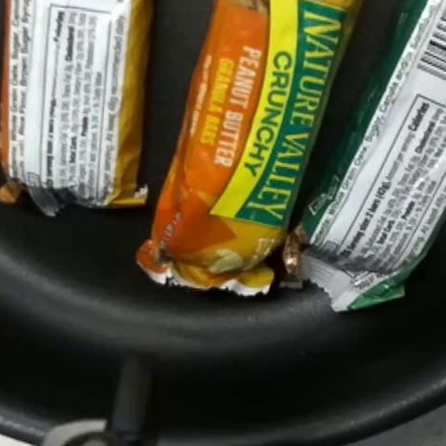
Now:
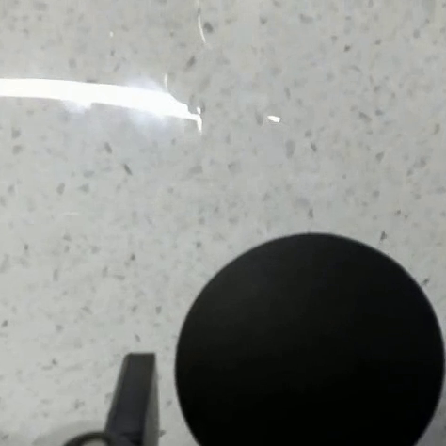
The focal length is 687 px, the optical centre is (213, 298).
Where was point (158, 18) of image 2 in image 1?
out of view
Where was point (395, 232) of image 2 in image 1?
out of view
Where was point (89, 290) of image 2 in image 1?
out of view
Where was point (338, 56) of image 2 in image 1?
out of view
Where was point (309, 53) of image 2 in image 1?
out of view
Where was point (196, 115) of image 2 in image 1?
out of view
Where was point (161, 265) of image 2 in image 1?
out of view
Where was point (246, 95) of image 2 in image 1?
out of view
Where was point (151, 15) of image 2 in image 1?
out of view
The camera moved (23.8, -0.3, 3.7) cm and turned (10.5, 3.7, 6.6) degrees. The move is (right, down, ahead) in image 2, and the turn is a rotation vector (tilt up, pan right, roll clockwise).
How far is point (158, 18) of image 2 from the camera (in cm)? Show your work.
In image 1: out of view, so can't triangulate
Depth by eye: about 19.5 cm
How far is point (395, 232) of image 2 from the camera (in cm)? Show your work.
In image 1: out of view, so can't triangulate
Depth by eye: about 20.8 cm
